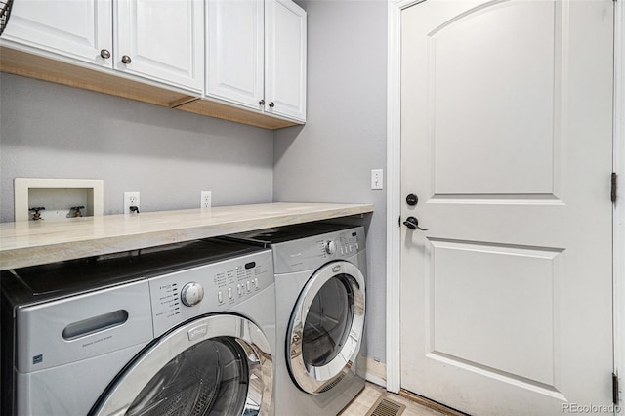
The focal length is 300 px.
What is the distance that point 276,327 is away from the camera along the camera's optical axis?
3.72 ft

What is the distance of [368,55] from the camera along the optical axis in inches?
69.4

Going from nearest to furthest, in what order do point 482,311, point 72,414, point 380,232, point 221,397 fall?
1. point 72,414
2. point 221,397
3. point 482,311
4. point 380,232

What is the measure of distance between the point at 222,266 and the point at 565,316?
1409 millimetres

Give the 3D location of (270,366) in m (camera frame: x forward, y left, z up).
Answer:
(1.08, 0.15, -0.57)

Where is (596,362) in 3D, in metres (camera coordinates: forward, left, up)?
(1.21, -1.14, -0.62)

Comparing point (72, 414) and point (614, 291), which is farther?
point (614, 291)

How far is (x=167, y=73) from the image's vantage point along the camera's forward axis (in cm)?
128

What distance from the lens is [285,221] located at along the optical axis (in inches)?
46.3

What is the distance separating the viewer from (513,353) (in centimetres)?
138

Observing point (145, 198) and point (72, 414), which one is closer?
point (72, 414)

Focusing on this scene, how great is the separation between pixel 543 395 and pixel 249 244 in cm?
142

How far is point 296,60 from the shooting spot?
192 cm

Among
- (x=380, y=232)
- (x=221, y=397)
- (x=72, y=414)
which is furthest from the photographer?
(x=380, y=232)

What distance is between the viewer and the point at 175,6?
1.29 metres

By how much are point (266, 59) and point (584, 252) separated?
1.77m

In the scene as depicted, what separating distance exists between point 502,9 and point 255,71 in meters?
1.21

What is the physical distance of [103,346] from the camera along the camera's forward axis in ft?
2.20

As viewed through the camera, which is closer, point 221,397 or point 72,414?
point 72,414

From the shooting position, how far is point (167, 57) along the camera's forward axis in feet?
4.19

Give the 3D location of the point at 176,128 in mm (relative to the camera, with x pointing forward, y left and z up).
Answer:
(1646, 744, 434)

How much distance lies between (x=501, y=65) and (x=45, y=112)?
1.96m

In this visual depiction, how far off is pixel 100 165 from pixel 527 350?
2.09m
